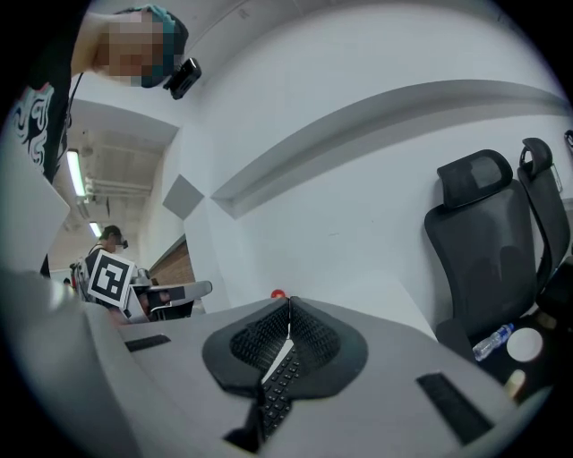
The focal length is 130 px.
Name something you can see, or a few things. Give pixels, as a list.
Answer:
- keyboard (279, 387)

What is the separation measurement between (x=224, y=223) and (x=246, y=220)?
0.504ft

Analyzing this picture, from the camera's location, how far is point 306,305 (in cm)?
9.3

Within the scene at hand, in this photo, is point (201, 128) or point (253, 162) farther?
point (201, 128)

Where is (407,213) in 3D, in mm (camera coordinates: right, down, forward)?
(498, -63, 459)

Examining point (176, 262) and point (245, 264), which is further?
point (176, 262)

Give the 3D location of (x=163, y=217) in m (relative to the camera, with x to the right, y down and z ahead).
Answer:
(-1.803, -0.152, 1.541)

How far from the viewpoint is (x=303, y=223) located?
68.0cm

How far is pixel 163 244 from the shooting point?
1562 millimetres

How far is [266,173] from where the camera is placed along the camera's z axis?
2.530 ft

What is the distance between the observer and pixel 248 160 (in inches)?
24.78

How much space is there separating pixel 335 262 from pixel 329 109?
0.670 m

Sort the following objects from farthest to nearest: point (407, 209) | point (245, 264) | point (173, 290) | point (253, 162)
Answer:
point (245, 264) > point (253, 162) > point (407, 209) > point (173, 290)

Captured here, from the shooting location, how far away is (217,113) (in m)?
0.789

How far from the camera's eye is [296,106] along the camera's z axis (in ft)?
1.631

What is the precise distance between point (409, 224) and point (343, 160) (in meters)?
0.410

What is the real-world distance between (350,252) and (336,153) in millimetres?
478

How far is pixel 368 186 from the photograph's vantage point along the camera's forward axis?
53.3 centimetres
